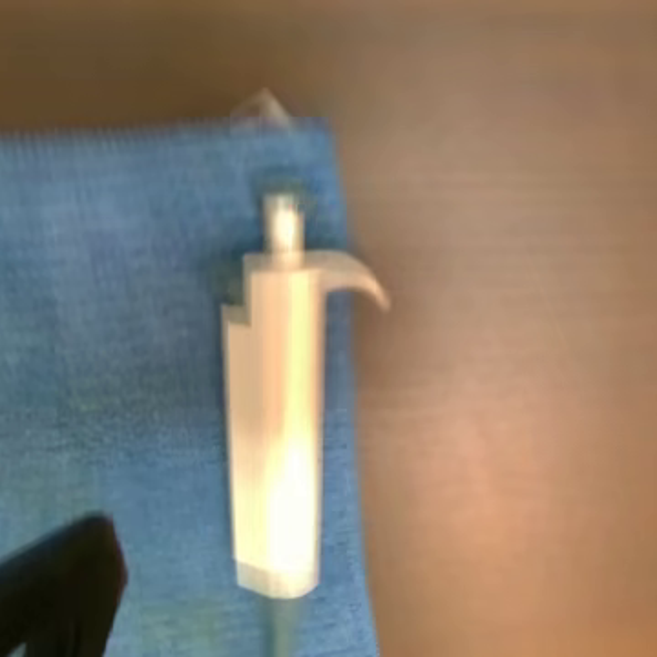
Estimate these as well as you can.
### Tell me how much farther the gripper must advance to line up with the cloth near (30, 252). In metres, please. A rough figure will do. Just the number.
0.11

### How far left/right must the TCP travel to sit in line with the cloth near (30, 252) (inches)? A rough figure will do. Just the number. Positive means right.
-5

